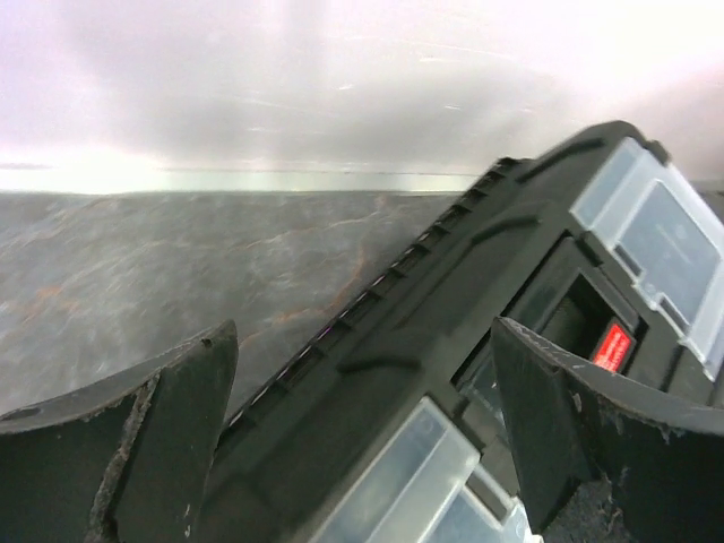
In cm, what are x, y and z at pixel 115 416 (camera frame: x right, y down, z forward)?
(-4.5, 2.6, 7.8)

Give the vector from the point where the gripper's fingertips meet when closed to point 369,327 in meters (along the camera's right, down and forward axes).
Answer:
(0.002, 0.013, 0.115)

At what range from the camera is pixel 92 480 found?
2.81 inches

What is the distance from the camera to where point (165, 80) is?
11.78 inches

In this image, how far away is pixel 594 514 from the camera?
0.267ft

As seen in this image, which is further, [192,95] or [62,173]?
[62,173]

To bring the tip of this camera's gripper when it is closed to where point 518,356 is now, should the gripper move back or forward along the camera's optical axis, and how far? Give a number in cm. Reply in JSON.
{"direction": "back", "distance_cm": 2.8}

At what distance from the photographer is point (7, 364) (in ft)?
0.989

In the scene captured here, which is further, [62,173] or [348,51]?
[62,173]

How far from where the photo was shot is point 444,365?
7.80 inches

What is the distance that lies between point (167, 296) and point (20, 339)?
9.9cm

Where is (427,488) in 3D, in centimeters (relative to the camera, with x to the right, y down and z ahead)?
(2.3, 8.7, 17.7)

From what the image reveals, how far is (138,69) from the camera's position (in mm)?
285

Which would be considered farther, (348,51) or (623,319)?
(348,51)

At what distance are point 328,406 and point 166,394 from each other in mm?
121

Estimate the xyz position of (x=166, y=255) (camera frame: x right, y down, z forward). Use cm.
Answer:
(-16.7, -1.5, 36.4)

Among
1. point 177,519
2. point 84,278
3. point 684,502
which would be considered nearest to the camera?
point 684,502

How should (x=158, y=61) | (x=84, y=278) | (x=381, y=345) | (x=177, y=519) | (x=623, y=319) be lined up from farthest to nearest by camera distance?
(x=84, y=278) > (x=158, y=61) > (x=623, y=319) > (x=381, y=345) > (x=177, y=519)

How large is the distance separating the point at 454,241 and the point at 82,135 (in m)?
0.289

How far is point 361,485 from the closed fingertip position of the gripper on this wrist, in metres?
0.064

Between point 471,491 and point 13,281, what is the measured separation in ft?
1.111

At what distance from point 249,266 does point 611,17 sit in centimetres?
34.8

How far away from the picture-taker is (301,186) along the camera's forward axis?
0.436 metres

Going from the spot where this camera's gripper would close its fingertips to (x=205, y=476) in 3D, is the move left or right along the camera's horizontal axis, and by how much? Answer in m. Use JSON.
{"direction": "left", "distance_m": 0.043}

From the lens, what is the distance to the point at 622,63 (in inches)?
15.41

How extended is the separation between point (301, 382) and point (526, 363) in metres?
0.158

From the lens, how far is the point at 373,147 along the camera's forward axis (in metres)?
0.439
